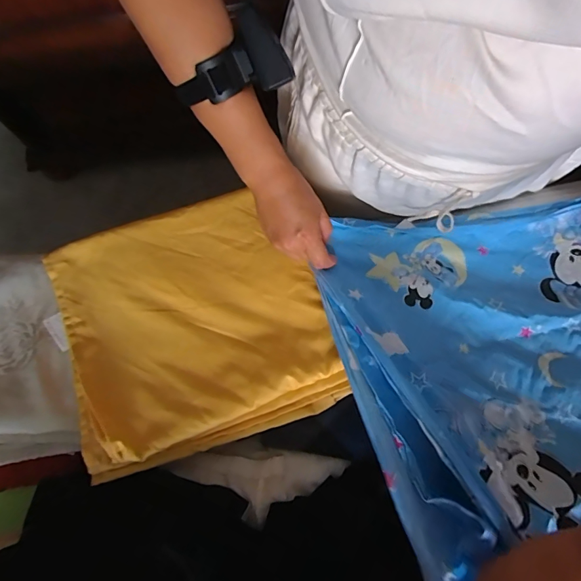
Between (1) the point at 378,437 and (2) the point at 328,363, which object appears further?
(2) the point at 328,363

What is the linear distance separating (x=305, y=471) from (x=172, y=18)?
484 millimetres

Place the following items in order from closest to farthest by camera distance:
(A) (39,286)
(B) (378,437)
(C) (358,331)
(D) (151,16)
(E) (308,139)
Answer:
(D) (151,16), (B) (378,437), (C) (358,331), (E) (308,139), (A) (39,286)

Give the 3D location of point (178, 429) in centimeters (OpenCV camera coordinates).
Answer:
(-12.6, 15.6, 43.7)

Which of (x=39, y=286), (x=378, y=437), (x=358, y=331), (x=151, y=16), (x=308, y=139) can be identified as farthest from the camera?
(x=39, y=286)

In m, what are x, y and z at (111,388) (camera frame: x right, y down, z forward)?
(-0.205, 0.112, 0.444)

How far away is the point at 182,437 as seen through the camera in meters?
0.437

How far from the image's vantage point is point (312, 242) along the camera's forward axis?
1.428 ft

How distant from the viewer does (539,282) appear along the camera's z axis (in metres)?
0.573

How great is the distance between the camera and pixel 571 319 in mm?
540

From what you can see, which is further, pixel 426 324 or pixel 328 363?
pixel 426 324

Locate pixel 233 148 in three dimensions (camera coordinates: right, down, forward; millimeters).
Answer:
(-59, -148, 406)

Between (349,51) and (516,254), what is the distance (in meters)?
0.439

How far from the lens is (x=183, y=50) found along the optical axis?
35.3 centimetres

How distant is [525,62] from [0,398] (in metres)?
0.601

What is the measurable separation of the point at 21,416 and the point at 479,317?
0.590 metres

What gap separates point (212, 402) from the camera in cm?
44.6

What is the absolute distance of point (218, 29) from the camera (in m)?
0.357

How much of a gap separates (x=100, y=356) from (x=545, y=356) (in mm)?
575

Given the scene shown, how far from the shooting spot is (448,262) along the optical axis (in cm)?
55.6

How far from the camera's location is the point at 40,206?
4.388 ft

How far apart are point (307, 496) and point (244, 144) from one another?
399mm

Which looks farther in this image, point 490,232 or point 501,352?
point 490,232
